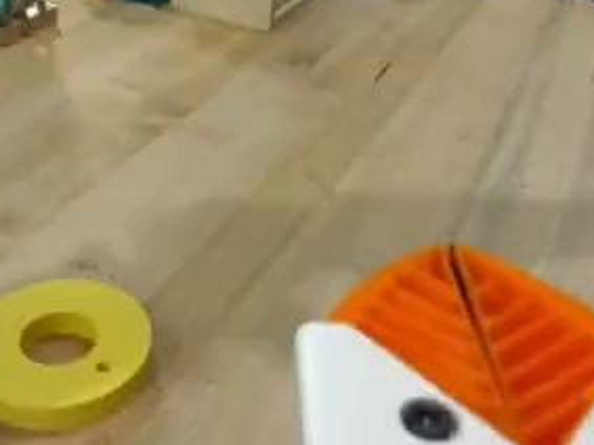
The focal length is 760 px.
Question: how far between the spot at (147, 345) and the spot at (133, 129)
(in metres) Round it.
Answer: Estimated: 0.24m.

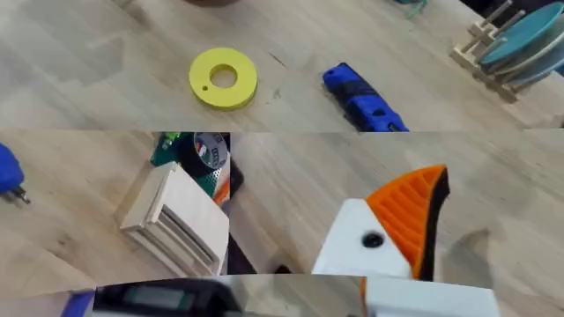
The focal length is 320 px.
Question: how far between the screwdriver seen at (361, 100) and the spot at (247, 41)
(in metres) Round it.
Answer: Estimated: 0.19m.

